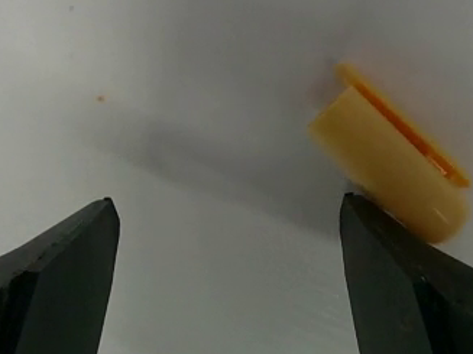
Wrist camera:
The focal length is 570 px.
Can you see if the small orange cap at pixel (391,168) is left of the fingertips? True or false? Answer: false
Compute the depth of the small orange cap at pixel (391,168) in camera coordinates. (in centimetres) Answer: 13.4 centimetres
